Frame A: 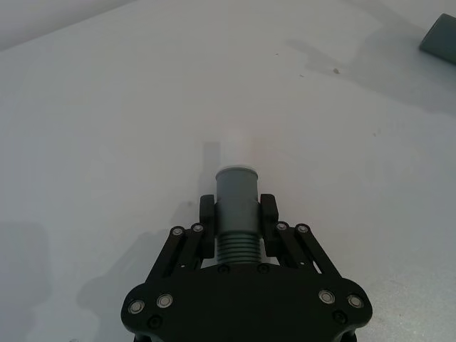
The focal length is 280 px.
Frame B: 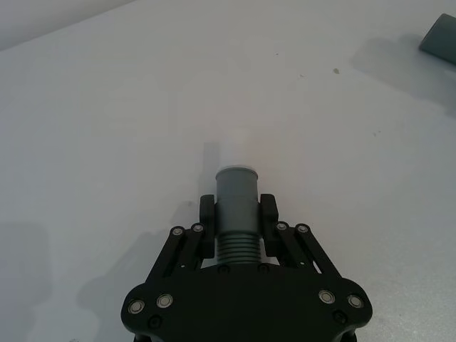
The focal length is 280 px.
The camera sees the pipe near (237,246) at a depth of 14.4 centimeters.
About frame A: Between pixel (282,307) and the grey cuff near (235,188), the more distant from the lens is the grey cuff near (235,188).
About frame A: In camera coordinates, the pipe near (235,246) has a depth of 14.7 centimeters.
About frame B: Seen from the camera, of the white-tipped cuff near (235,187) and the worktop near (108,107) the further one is the worktop.
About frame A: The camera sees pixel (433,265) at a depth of 17.0 centimeters.
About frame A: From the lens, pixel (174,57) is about 23.6 centimeters away.
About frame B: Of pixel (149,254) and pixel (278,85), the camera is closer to pixel (149,254).
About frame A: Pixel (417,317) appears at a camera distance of 15.5 centimeters.
